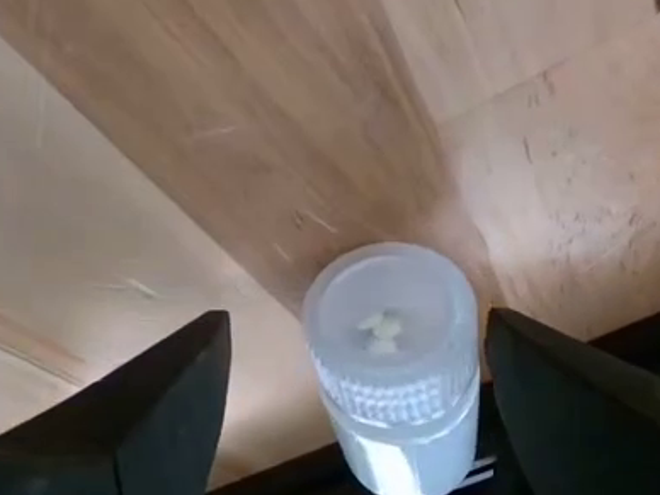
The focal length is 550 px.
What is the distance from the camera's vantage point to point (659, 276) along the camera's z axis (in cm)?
12.5

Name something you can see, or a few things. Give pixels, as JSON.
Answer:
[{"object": "clear bottle", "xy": [388, 366]}]

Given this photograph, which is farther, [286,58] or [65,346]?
[65,346]

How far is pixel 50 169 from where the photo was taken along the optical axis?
0.078 m

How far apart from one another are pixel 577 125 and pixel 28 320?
0.102 meters

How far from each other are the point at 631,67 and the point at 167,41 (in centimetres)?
6.7

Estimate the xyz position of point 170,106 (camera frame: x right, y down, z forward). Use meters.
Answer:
(-0.022, -0.019, 0.074)

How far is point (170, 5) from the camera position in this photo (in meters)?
0.064

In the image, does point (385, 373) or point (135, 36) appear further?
point (385, 373)

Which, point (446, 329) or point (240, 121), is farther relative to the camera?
point (446, 329)

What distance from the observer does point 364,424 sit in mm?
107

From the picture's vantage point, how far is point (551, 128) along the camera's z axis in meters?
0.088

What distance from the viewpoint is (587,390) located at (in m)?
0.074

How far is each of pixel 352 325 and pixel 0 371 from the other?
7.3cm

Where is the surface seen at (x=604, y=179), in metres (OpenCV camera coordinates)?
(0.049, -0.012, 0.098)

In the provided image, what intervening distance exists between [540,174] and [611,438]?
0.044 metres

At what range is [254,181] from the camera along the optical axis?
86mm

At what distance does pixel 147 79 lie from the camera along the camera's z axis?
7.1cm
